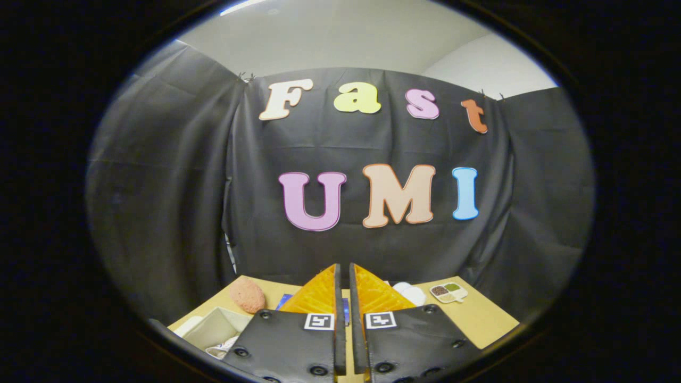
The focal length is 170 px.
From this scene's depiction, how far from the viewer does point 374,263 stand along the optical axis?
31.12 inches

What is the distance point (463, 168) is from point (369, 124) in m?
0.592

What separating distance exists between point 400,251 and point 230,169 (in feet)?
3.345

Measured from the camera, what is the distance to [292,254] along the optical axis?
0.806 meters

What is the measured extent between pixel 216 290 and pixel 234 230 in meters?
0.394

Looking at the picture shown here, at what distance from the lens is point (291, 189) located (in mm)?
818

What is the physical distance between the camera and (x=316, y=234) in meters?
0.805

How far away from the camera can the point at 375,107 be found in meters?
0.829

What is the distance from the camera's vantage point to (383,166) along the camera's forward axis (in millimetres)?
797

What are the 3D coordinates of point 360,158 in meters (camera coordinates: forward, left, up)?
(0.812, -0.076, 0.220)

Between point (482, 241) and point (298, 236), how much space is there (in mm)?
1056

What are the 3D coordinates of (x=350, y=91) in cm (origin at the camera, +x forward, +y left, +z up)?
(84.3, -3.3, 72.1)

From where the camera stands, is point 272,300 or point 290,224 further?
point 290,224

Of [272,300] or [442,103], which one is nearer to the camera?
[272,300]

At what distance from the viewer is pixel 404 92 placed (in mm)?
828

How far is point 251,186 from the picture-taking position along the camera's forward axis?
826mm

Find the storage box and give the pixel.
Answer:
[216,327]

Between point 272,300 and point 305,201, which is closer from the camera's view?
point 272,300

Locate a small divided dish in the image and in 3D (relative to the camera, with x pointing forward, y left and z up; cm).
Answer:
(450, 292), at (55.9, -47.0, -48.2)
